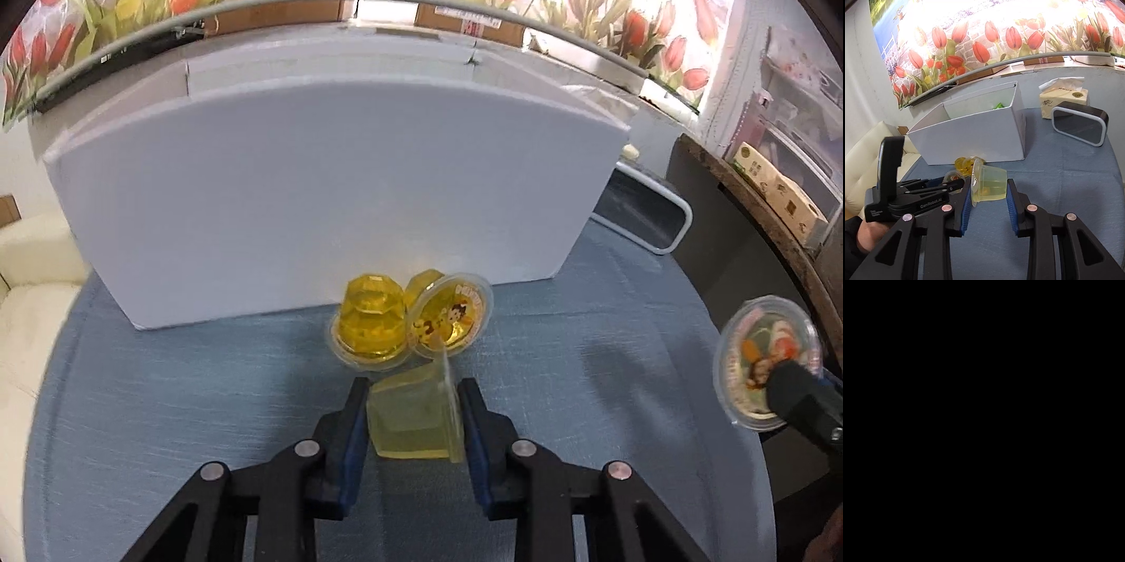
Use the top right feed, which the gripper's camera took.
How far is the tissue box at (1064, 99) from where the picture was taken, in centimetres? Estimated at 27.9cm.
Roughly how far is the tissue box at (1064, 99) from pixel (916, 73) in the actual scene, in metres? It's about 0.733m.
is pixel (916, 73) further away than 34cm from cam Yes
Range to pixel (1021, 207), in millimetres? It's 75mm away.
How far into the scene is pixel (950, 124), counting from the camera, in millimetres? Pixel (950, 124) sits about 252mm away.
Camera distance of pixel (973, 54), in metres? I'd estimate 0.474m.
